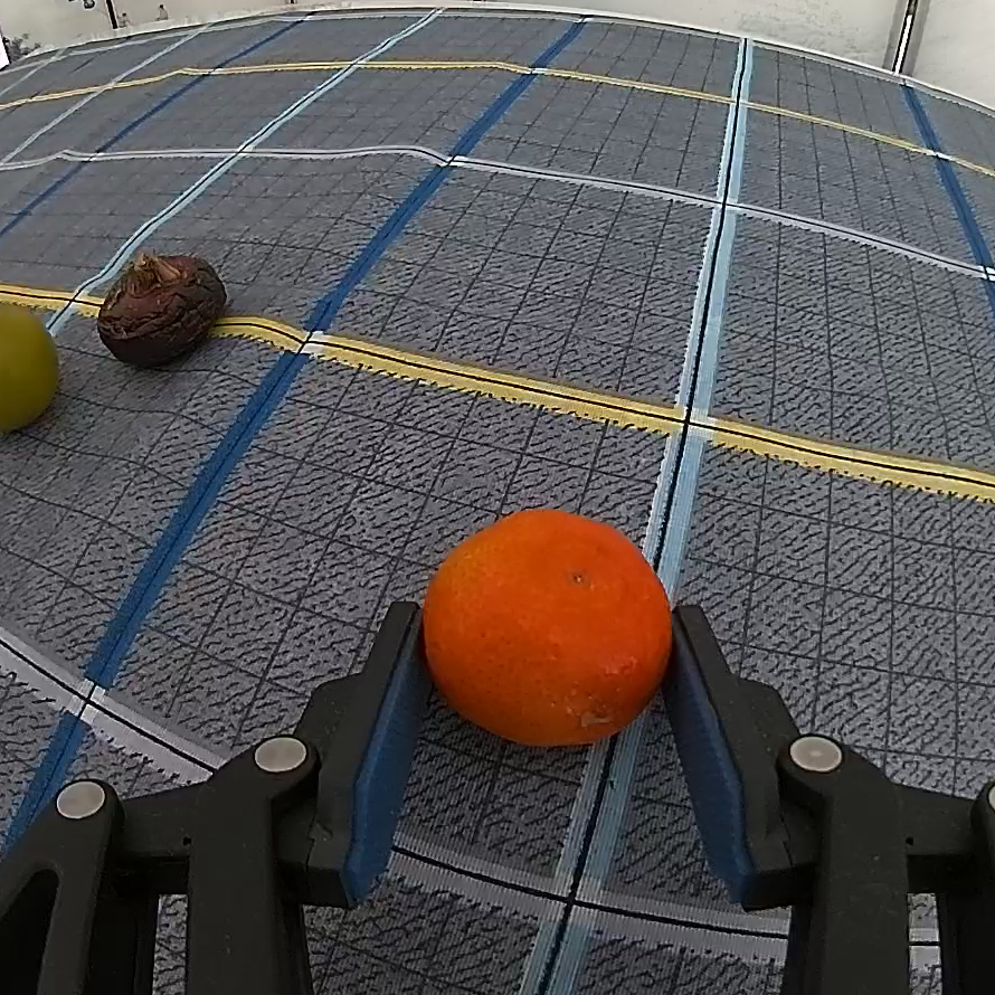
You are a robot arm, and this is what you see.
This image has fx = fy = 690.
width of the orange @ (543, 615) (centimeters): 3.9
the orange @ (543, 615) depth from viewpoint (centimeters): 9.9
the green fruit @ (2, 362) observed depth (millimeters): 144
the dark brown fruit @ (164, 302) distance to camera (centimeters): 16.4
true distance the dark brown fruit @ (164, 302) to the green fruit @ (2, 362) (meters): 0.051
